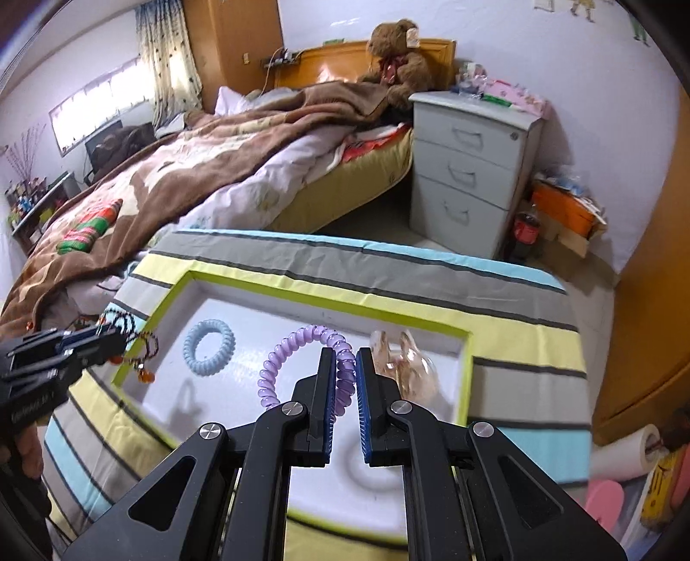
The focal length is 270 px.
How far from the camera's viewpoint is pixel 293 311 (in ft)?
0.760

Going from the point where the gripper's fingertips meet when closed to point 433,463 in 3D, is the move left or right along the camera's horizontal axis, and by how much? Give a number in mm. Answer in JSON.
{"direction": "right", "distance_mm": 22}

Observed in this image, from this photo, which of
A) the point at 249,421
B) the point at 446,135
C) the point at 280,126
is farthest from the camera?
the point at 280,126

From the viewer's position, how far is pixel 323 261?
28.2 centimetres

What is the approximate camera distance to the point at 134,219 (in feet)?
1.700

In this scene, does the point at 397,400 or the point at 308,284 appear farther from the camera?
the point at 308,284

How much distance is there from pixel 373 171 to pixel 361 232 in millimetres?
316

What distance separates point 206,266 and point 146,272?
11.8cm

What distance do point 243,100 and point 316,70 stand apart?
0.520 m

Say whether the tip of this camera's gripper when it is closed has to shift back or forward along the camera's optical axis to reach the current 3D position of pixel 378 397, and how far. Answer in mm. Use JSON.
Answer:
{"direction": "back", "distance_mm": 44}

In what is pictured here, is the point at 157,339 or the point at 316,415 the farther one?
the point at 157,339

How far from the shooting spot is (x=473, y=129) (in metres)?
0.619

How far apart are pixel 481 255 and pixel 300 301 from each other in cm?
88.8

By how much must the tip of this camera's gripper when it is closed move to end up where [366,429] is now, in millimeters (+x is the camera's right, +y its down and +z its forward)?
(6, 6, -56)

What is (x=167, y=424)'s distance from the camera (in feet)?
0.557

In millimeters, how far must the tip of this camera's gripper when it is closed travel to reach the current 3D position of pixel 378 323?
80

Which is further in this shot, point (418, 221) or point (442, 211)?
point (418, 221)

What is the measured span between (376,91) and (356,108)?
148mm

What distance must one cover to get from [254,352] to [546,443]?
0.255 m

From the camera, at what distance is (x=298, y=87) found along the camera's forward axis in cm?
147.4

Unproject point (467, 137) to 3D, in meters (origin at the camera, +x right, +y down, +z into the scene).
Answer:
(0.380, -0.465, 0.652)

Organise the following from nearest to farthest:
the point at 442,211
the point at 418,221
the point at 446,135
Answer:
the point at 446,135
the point at 442,211
the point at 418,221

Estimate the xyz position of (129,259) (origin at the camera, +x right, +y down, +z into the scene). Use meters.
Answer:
(-0.468, -0.066, 0.439)

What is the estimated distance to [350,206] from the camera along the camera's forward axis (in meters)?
0.812

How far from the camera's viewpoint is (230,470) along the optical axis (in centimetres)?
6.2

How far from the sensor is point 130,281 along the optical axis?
0.302 metres

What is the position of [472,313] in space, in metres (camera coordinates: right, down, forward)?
(0.118, 0.022, 0.223)
